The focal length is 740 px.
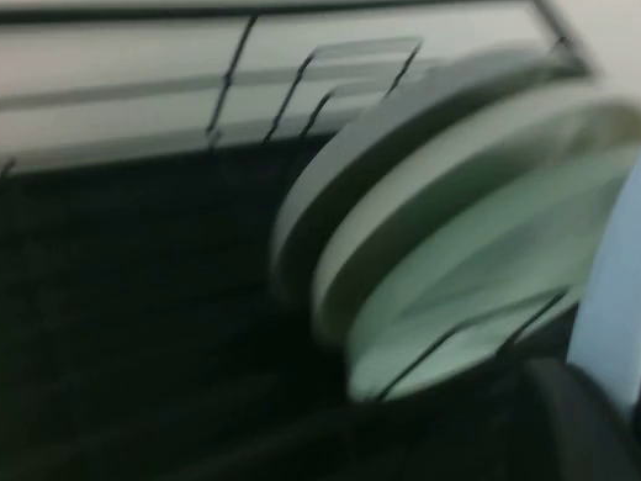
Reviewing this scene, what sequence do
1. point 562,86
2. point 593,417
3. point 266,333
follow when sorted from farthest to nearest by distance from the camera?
point 266,333 → point 562,86 → point 593,417

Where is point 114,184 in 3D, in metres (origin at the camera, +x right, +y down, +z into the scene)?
(-0.126, -0.034, 0.451)

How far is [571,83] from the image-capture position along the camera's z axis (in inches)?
12.90

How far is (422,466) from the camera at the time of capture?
41.0 centimetres

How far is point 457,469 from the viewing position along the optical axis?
0.417m

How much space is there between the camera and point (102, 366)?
0.387 meters

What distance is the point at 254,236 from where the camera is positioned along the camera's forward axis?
0.461 metres

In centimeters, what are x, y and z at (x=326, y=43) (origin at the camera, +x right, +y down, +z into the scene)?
(0.4, -15.1, 57.3)

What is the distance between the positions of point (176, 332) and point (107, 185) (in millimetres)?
106

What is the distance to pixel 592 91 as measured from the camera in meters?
0.322

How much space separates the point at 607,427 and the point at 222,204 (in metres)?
0.392

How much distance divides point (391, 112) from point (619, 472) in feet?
0.835

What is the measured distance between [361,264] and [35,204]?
212 mm

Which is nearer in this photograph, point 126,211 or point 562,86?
point 562,86

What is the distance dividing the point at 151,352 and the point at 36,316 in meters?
0.063

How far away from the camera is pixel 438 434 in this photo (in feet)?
1.394

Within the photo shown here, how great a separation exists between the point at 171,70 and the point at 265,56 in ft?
0.237

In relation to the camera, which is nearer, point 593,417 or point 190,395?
point 593,417

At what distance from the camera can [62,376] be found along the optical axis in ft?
1.239

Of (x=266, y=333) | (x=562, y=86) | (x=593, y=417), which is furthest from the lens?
(x=266, y=333)

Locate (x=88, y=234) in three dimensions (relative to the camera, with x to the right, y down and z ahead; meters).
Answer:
(-0.133, -0.003, 0.424)

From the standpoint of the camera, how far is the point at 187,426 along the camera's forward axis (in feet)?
1.264

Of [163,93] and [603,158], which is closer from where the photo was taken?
[603,158]
